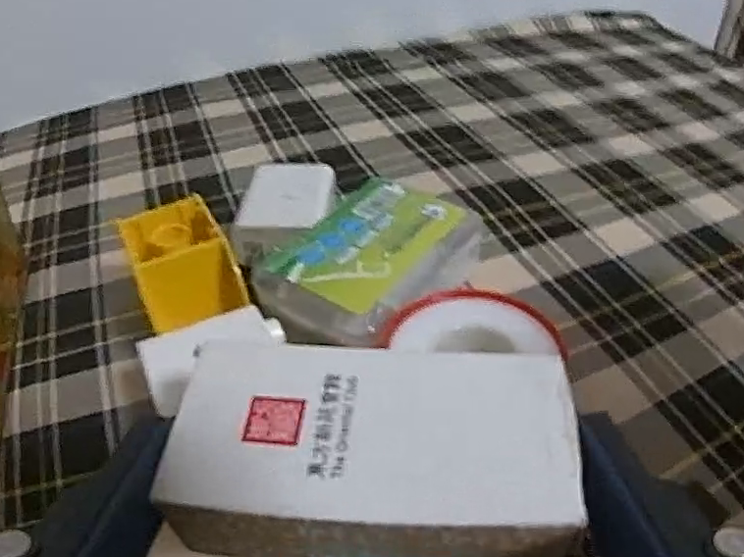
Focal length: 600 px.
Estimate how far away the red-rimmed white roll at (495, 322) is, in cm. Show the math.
Actual size ≈ 5.2 cm
Endpoints: (394, 317), (553, 325)
Apparent size = √((553 - 394)² + (325 - 317)²) = 159 px
Distance from the camera = focal length × actual size / apparent size = 600 × 5.2 / 159 = 19.6 cm
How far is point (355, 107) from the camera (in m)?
0.37
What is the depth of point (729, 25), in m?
0.62
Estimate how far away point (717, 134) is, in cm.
35.1
